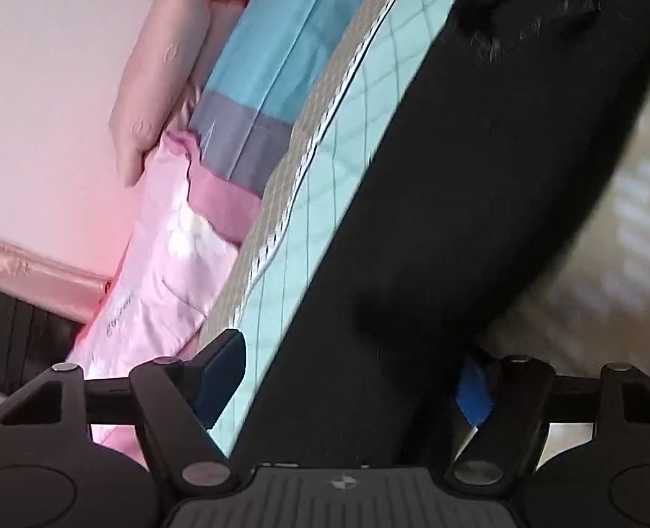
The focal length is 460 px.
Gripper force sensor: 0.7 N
**please estimate depth for the spot at (178, 44)
Tell me briefly.**
The spot at (178, 44) sits about 87.4 centimeters away.

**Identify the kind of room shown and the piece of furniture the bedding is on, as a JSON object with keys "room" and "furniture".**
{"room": "bedroom", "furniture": "bed"}

**need distance the pink bolster at (158, 71) to the spot at (93, 249)
Tell me briefly.**
I'd say 74.1 centimeters.

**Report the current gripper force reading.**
0.7 N

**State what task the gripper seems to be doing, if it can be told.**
Possibly handling dark fabric; unclear

**Give the depth of the spot at (277, 297) relative to the camera. Tell me briefly.**
Approximately 27.9 centimeters.

**What distance is the pink bolster at (158, 71) from the camera at? Tell me briefly.**
89.6 centimeters.

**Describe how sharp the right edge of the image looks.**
Blurry, with smeared detail

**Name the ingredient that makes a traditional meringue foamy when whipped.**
Egg whites

